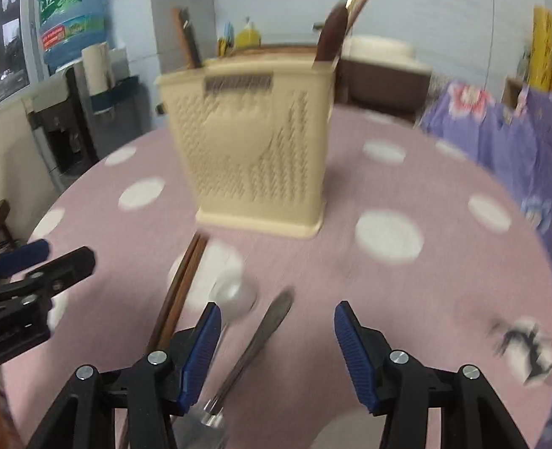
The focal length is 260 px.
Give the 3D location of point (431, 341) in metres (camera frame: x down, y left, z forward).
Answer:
(0.089, -0.121, 0.160)

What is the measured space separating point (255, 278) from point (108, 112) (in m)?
0.825

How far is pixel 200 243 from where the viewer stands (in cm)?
24.8

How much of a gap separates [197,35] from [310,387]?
3.899 feet

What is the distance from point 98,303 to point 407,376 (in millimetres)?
256

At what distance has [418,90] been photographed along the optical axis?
50.0cm

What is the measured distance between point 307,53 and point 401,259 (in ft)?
2.032

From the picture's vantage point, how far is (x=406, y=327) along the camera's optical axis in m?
0.173

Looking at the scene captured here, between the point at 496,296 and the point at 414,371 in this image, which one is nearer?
the point at 414,371

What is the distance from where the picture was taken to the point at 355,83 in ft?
1.830

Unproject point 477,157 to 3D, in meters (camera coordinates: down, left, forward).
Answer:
(-0.173, -0.488, 0.478)

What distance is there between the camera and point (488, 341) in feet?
0.483

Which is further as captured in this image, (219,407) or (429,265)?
(429,265)

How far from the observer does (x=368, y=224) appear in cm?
26.2

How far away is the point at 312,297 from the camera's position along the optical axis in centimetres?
20.1

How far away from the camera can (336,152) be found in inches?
15.26

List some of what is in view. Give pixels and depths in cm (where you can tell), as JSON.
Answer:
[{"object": "blue water jug", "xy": [71, 14]}, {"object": "long metal spoon", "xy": [236, 374], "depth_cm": 15.6}, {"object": "round table", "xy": [426, 306], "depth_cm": 18.4}, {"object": "cream plastic utensil holder", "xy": [253, 150], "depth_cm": 20.3}]

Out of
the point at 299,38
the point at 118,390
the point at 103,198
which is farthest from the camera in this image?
the point at 299,38
